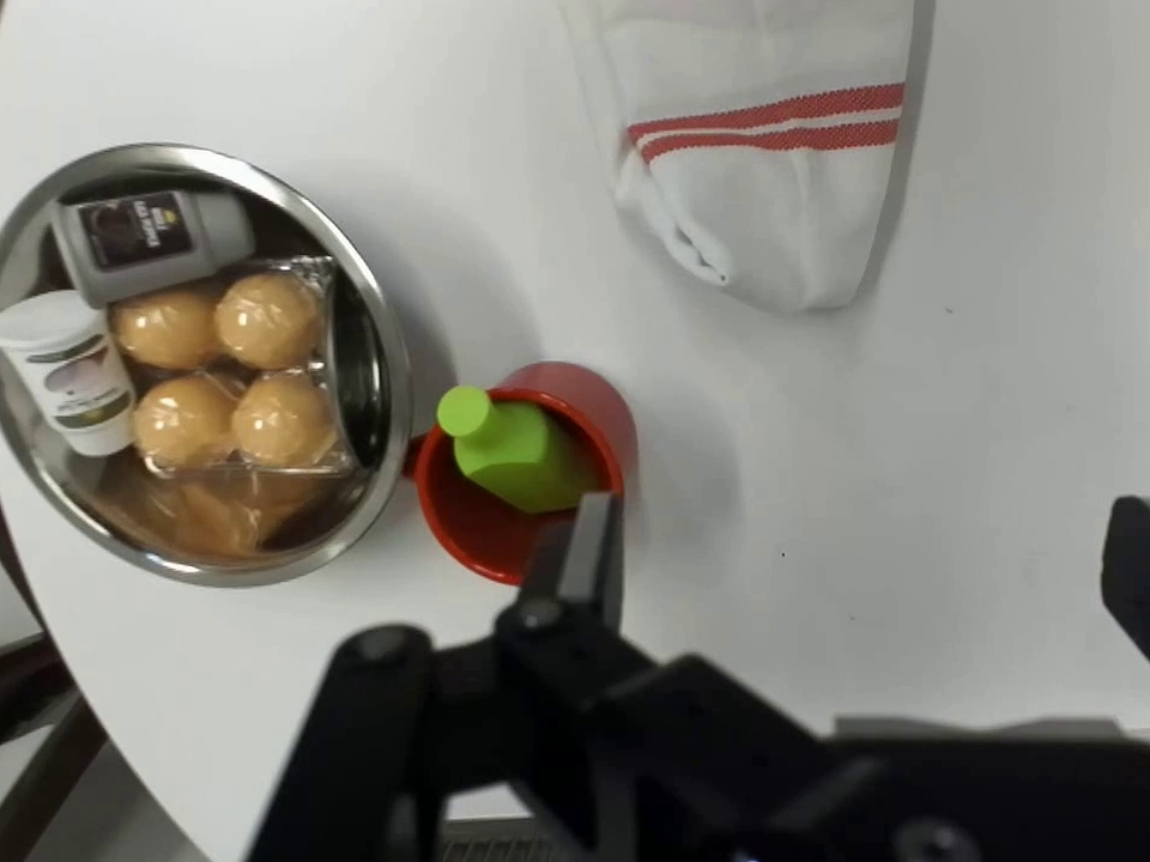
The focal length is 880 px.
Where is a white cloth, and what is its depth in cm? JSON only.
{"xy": [766, 216], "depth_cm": 36.4}
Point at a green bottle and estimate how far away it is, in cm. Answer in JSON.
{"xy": [513, 448], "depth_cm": 36.9}
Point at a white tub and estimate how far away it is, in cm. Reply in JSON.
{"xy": [67, 370], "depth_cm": 40.6}
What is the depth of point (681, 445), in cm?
44.9
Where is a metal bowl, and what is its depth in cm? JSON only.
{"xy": [212, 576], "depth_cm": 40.8}
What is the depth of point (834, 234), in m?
0.38
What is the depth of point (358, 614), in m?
0.50
